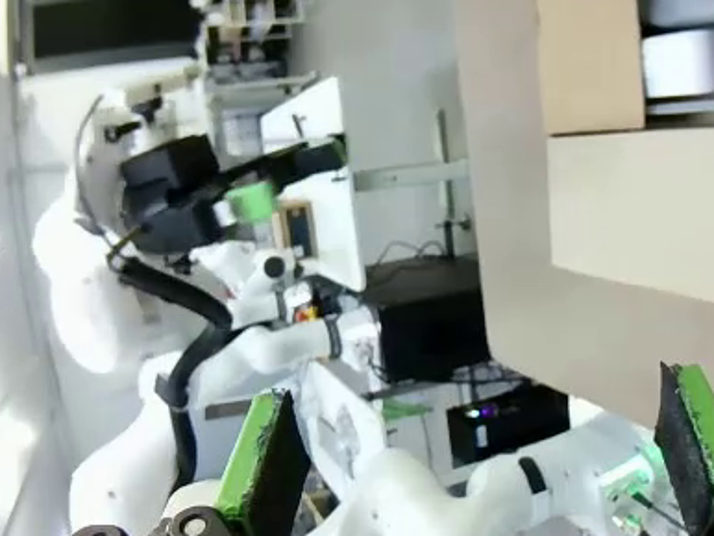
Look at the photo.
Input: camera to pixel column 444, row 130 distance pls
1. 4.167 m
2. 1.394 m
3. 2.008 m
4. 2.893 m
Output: 4. 2.893 m
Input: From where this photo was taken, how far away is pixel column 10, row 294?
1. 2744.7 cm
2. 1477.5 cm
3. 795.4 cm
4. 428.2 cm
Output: 4. 428.2 cm
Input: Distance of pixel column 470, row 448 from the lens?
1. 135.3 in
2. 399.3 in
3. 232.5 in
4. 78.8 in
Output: 4. 78.8 in
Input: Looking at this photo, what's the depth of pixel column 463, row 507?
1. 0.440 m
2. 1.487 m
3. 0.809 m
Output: 3. 0.809 m
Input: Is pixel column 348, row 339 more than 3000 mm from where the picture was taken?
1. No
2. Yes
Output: 1. No
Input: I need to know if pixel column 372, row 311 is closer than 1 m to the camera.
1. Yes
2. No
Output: 2. No
